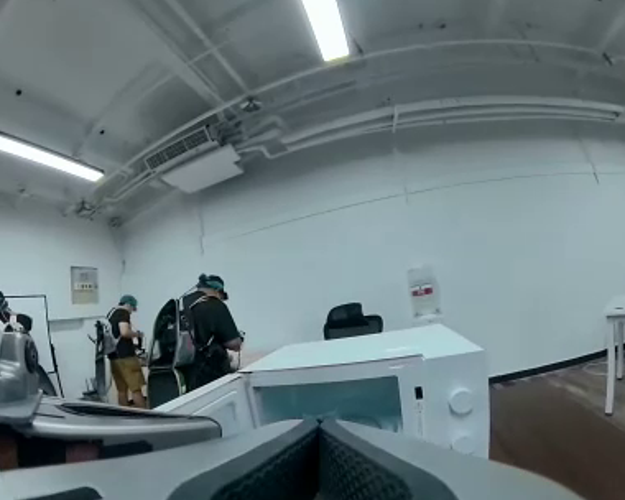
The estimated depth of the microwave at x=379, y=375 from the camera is 0.36 m.
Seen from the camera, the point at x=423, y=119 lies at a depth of 2.22 m.
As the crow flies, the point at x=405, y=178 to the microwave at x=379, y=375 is 2.55 m.
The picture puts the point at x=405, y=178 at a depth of 2.55 m.
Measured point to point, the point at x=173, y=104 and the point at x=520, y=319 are 4.22 m apart.
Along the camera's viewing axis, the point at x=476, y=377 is 0.29 m out.
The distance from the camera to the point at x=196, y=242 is 3.21 m.
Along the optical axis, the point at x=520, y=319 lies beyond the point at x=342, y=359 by 1.52 m.
